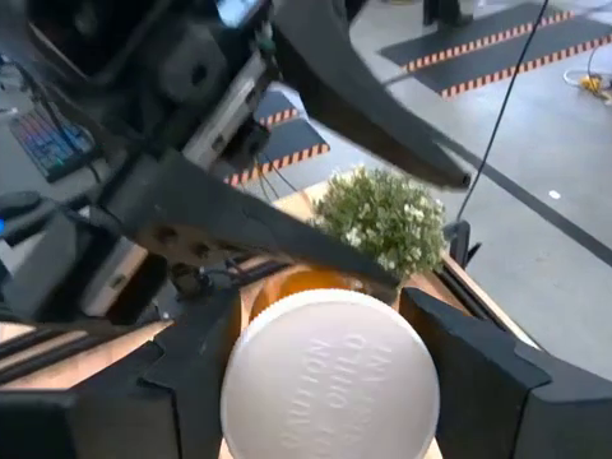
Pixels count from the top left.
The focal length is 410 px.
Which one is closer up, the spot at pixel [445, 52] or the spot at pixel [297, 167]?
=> The spot at pixel [297, 167].
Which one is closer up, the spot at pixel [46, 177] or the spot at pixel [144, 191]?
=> The spot at pixel [144, 191].
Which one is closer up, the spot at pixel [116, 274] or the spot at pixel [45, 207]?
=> The spot at pixel [116, 274].
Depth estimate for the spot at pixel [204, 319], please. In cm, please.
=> 8.3 cm.
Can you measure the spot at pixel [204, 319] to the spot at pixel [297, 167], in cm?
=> 232.4 cm.
